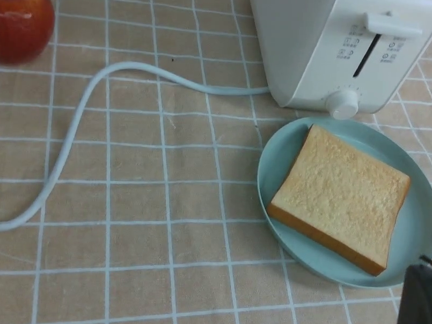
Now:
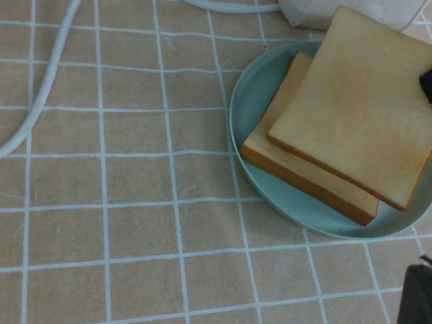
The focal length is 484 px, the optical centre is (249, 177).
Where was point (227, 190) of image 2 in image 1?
[219, 254]
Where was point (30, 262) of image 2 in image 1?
[38, 320]
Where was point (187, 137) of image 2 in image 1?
[184, 206]
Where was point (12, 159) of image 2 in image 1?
[27, 226]
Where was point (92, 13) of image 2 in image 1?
[104, 96]
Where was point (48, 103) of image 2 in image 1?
[61, 177]
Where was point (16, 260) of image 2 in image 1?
[26, 318]
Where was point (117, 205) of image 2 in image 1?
[118, 268]
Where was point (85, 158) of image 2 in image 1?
[92, 226]
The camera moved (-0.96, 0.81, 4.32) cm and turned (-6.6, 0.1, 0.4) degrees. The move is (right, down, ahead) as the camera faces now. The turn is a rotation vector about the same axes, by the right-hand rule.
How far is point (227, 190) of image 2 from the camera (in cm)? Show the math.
In image 1: (219, 254)
Lens distortion: small
With the camera's turn undone = (219, 254) rotated by (6.6, -0.1, -0.4) degrees = (219, 198)
Shift in x = 219 - 227 = -8 px, too small to triangulate
Depth by eye ~ 36.0 cm
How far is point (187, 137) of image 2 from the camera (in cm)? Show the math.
In image 1: (184, 206)
Lens distortion: small
With the camera's turn undone = (184, 206) rotated by (6.6, -0.1, -0.4) degrees = (183, 151)
Shift in y = 151 - 137 = 14 px
Pixels from centre = 151 - 177 = -26 px
Depth = (focal length * move down - pixels from centre * move ahead) / shift = (484 * 0.81 - (-26) * 4.32) / 14 = (392.04 - (-112.32)) / 14 = 504.36 / 14 = 36.0 cm
